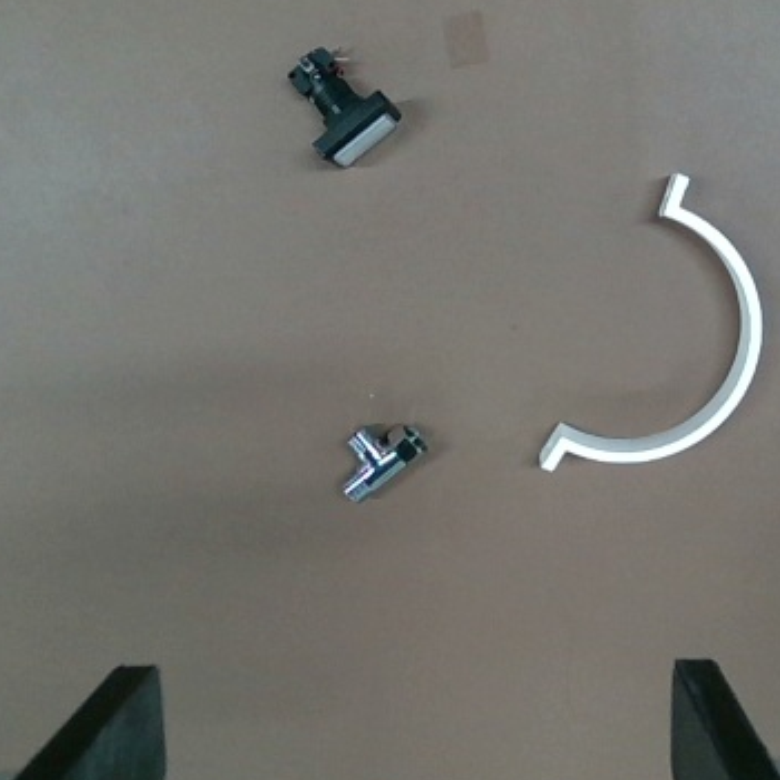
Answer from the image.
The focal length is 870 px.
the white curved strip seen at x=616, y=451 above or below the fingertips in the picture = above
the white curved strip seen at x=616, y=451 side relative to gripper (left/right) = right
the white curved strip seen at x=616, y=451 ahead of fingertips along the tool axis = 365 millimeters
